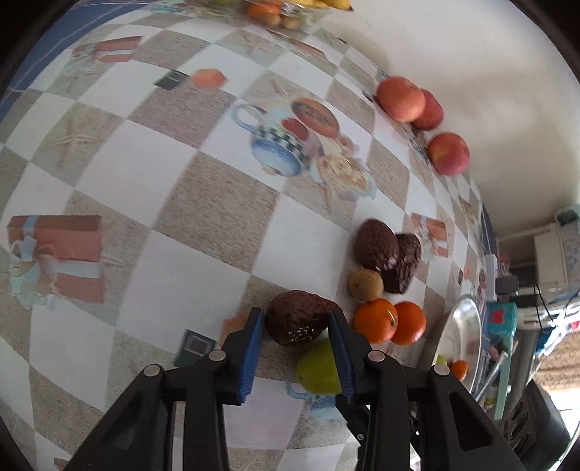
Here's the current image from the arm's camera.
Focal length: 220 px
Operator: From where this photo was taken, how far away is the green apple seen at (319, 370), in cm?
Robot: I'd say 11.4 cm.
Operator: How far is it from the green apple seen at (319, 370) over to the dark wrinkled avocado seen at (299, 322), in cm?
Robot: Estimated: 3.3 cm.
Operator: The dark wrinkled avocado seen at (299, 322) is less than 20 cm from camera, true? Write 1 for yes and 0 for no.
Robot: 1
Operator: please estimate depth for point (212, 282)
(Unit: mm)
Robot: That's 121 mm.
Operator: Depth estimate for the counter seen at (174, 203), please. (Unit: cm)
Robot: The depth is 11.5 cm.
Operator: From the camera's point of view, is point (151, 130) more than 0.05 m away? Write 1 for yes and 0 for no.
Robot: 1
